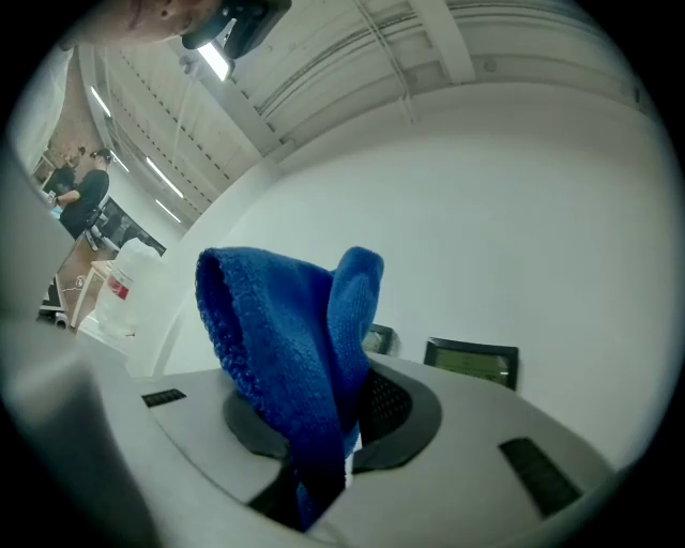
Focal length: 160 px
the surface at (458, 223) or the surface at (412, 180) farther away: the surface at (412, 180)
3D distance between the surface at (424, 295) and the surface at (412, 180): 28 centimeters
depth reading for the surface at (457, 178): 25 centimeters
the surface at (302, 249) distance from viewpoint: 37 centimeters
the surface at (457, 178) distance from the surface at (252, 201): 153 centimeters
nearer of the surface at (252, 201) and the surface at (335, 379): the surface at (335, 379)
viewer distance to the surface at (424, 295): 17 centimeters
